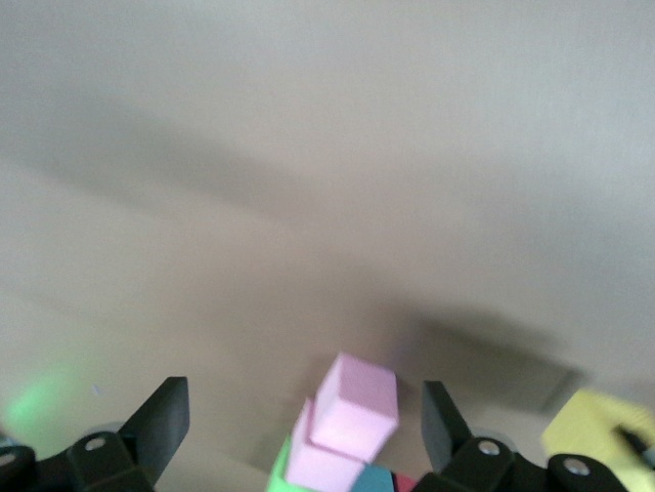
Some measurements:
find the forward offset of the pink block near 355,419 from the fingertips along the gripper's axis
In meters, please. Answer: 0.18 meters
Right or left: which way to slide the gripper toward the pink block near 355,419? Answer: right
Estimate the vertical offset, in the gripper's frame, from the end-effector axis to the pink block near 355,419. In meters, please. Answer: 0.10 meters down
